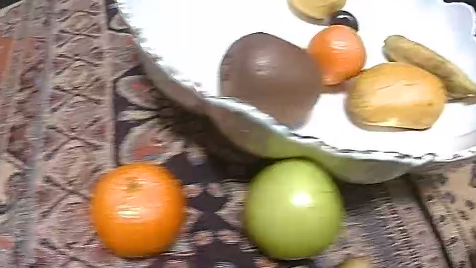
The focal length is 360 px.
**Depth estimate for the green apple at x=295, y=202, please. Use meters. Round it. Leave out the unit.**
0.15

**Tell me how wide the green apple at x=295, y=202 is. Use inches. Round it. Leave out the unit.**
2

